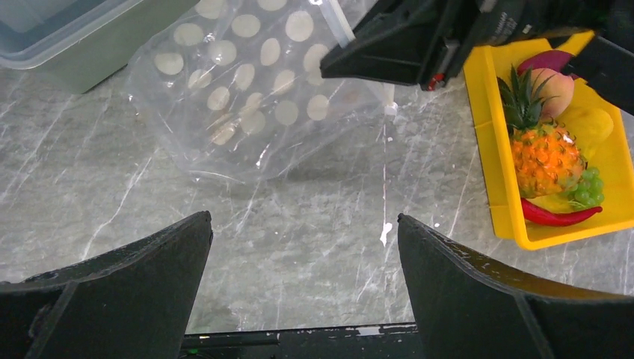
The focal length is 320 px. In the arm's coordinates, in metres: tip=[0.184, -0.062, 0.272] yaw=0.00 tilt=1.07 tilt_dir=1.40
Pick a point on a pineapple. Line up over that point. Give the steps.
Pineapple: pixel (549, 161)
Where the gripper would land: (248, 226)
Gap right in the image ≈ 0.374 m
Gap up in the image ≈ 0.088 m
Image right, in the arm's axes = (cos(yaw), sin(yaw)) = (cos(0.00), sin(0.00)) = (1.000, 0.000)
Image up, in the arm's axes = (-sin(yaw), cos(yaw)) = (0.000, 1.000)
Move = gap right × image right + gap up × image up = 0.374 × (1.000, 0.000) + 0.088 × (0.000, 1.000) = (0.374, 0.088) m
New position = tip + move = (0.184, -0.062) + (0.374, 0.088) = (0.558, 0.026) m
Length of the move = √(0.374² + 0.088²) = 0.384 m
Lined up before moving (within 0.02 m)? 0.384 ≥ 0.02, so no
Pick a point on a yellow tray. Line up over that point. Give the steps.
Yellow tray: pixel (490, 61)
Where the gripper would land: (248, 226)
Gap right in the image ≈ 0.319 m
Gap up in the image ≈ 0.233 m
Image right, in the arm's axes = (cos(yaw), sin(yaw)) = (cos(0.00), sin(0.00)) = (1.000, 0.000)
Image up, in the arm's axes = (-sin(yaw), cos(yaw)) = (0.000, 1.000)
Move = gap right × image right + gap up × image up = 0.319 × (1.000, 0.000) + 0.233 × (0.000, 1.000) = (0.319, 0.233) m
New position = tip + move = (0.184, -0.062) + (0.319, 0.233) = (0.503, 0.171) m
Length of the move = √(0.319² + 0.233²) = 0.395 m
Lined up before moving (within 0.02 m)? 0.395 ≥ 0.02, so no
